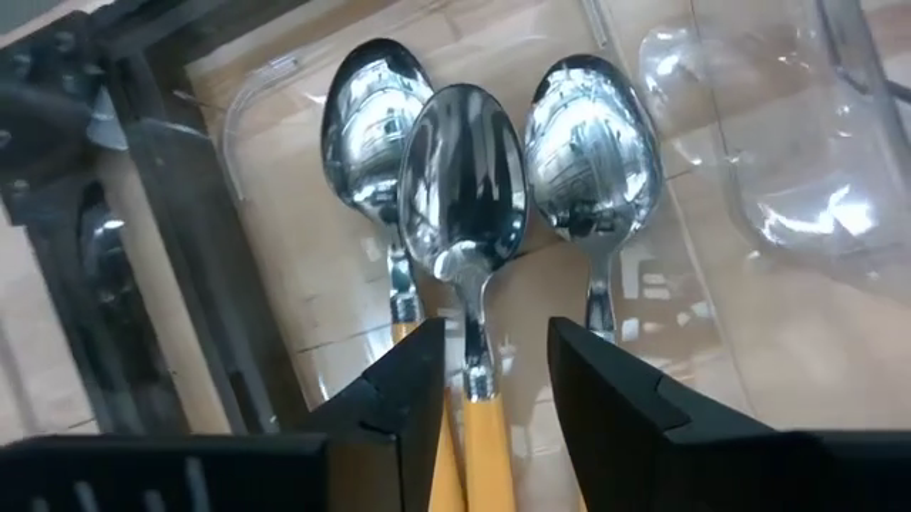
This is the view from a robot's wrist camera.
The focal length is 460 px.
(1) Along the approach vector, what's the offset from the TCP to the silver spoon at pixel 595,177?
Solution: About 3.5 centimetres
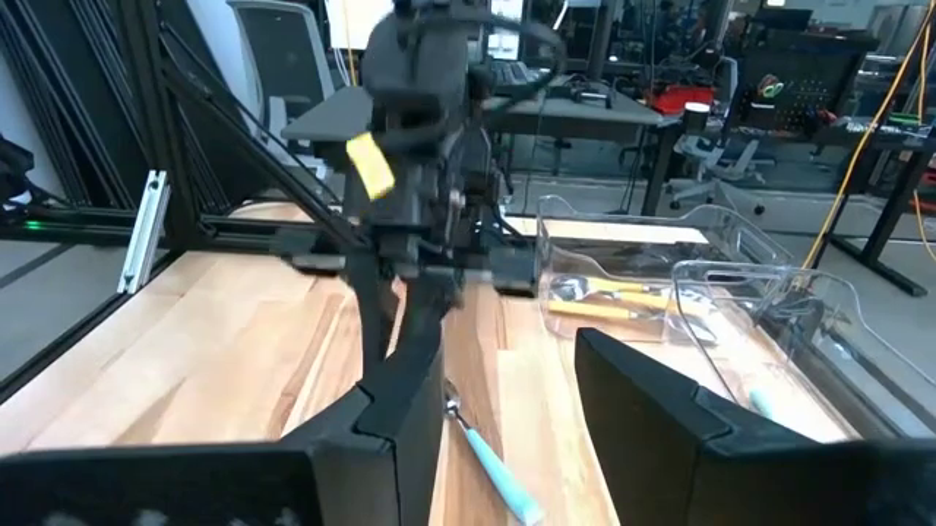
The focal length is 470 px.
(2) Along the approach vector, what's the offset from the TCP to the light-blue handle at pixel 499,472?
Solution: About 17.6 centimetres
